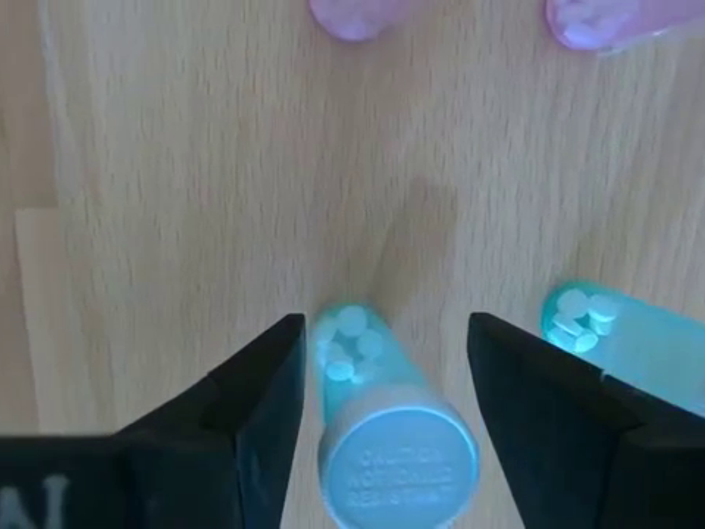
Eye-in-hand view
The spot at pixel (x=63, y=71) and the spot at pixel (x=469, y=466): which of them is farther from the lens? Reply in plain English.
The farther one is the spot at pixel (x=63, y=71).
Relative to the camera, is the spot at pixel (x=420, y=434) nearer than the spot at pixel (x=122, y=238)? Return a boolean.
True
What distance is the spot at pixel (x=658, y=296) from the camera at, in mm? Reply in plain English.
The depth is 143 mm.
